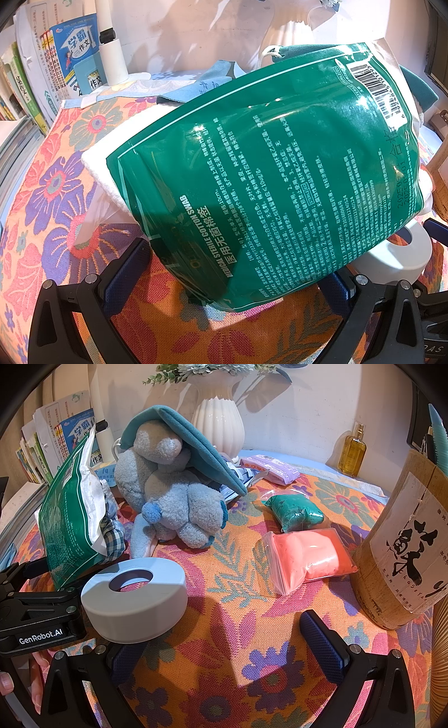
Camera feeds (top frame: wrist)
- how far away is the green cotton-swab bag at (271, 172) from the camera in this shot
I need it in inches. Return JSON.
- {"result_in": 2.0}
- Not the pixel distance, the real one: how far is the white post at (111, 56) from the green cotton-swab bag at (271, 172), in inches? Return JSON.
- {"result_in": 15.3}
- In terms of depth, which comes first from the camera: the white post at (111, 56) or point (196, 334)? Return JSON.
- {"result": "point (196, 334)"}
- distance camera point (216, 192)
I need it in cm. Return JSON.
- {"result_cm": 5.4}
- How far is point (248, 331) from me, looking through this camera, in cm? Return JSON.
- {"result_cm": 7.4}
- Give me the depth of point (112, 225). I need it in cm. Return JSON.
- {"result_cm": 11.2}
